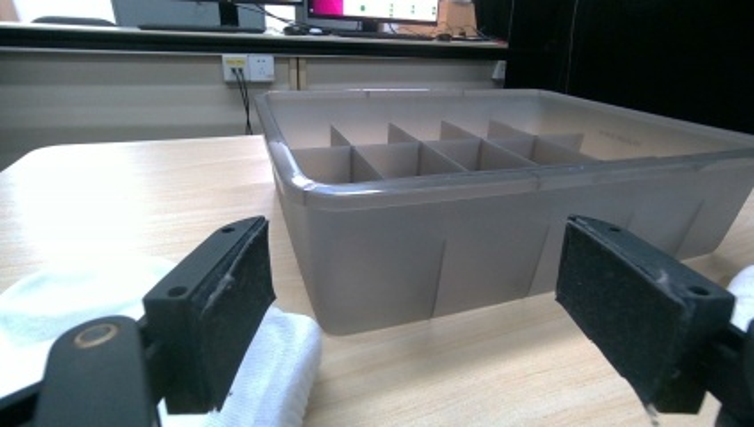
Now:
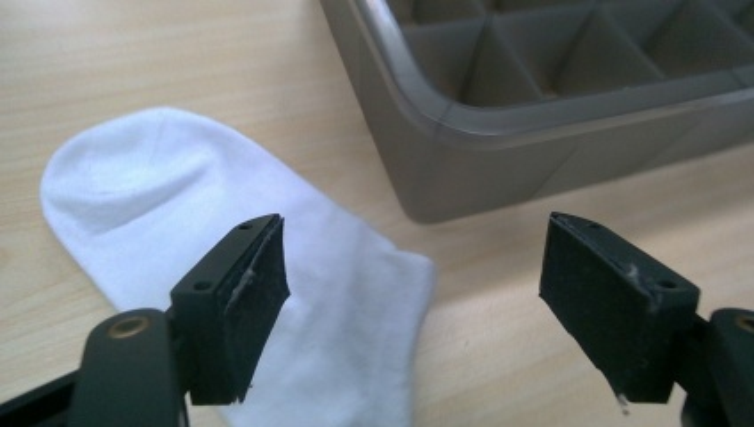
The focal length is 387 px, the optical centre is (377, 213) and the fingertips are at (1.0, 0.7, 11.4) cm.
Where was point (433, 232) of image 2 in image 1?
[346, 341]
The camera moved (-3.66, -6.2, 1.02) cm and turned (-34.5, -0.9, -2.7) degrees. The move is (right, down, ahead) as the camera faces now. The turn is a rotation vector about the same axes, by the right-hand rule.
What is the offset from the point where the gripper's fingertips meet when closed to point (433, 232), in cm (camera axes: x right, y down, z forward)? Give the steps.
In image 1: (346, 341)
Lens distortion: small
With the camera's turn undone = (346, 341) rotated by (34.5, 0.9, 2.7) degrees = (352, 99)
Disparity in y = 99 − 232 = -133 px
Pixels from centre = 99 − 213 = -114 px
Depth = (focal length × move down − pixels from centre × move ahead) / disparity = (387 × (-6.2) − (-114) × 1.02) / (-133) = (-2399.4 − (-116.28)) / (-133) = -2283.12 / (-133) = 17.2 cm
Right of the camera = (x − centre x) × depth / focal length = (433 − 377) × 17.2 / 387 = 2.5 cm
Down from the camera = (y − centre y) × depth / focal length = (232 − 213) × 17.2 / 387 = 0.8 cm
Offset = (right, down, depth) − fingertips = (2.5, 0.8, 17.2) − (1.0, 0.7, 11.4) = (1.5, 0.1, 5.8) cm
Would closing now pinch that exact spot? no
